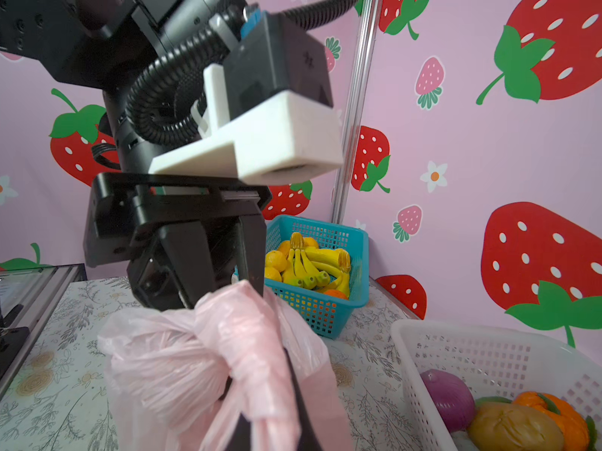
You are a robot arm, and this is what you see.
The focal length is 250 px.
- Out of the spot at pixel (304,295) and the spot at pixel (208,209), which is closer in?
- the spot at pixel (208,209)
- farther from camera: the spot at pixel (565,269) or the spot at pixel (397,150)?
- the spot at pixel (397,150)
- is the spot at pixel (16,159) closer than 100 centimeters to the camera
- yes
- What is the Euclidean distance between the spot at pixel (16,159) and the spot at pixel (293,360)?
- 70.9 centimeters
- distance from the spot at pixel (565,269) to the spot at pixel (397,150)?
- 37.0 centimeters
